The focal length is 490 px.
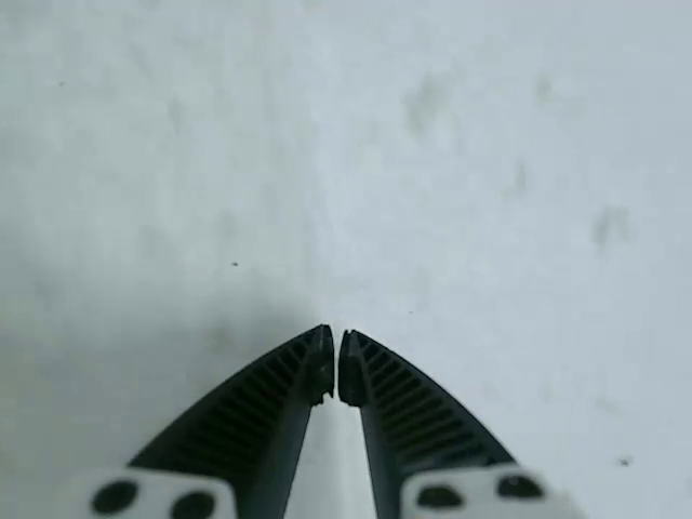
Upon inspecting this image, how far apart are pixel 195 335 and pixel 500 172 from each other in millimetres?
106

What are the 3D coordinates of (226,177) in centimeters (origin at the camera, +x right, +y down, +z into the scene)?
(-3.6, -2.3, 13.5)

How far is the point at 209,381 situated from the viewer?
13.0cm

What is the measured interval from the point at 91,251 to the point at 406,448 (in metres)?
0.092

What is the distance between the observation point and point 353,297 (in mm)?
143

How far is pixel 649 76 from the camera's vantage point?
0.179m

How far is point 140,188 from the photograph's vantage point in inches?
5.05

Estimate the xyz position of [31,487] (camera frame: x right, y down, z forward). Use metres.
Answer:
(-0.079, 0.055, 0.117)

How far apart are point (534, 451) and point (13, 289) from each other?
15.4 centimetres

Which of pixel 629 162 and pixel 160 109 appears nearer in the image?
pixel 160 109

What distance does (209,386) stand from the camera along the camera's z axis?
13.0 centimetres

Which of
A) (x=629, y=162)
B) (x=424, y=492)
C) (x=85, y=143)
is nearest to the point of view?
(x=424, y=492)

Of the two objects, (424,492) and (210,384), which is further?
(210,384)

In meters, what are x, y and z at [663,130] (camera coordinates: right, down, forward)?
(0.112, -0.048, 0.179)

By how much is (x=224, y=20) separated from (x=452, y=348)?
11.6cm

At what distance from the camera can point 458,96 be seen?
0.156m

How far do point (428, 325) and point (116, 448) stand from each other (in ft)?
0.296

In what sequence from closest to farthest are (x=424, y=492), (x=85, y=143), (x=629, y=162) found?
(x=424, y=492)
(x=85, y=143)
(x=629, y=162)

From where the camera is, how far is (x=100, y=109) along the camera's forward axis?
0.127 metres

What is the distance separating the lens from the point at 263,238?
0.136 m

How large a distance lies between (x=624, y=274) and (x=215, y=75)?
147 millimetres

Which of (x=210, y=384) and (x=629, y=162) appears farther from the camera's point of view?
(x=629, y=162)

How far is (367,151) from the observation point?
14.7 cm
